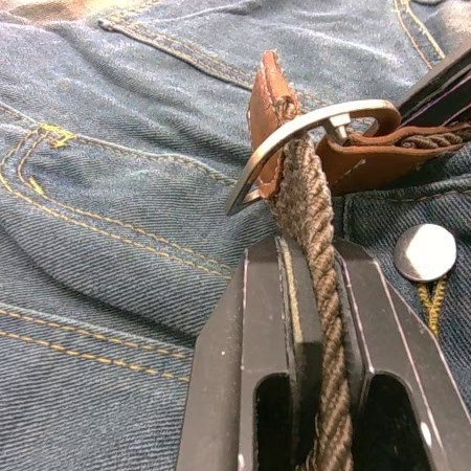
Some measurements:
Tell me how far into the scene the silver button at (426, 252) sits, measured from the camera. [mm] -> Roughly 103 mm.
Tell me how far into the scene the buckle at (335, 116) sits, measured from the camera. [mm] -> Roughly 88 mm.
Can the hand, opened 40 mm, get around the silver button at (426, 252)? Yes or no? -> Yes.
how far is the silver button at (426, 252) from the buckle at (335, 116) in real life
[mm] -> That's roughly 41 mm.
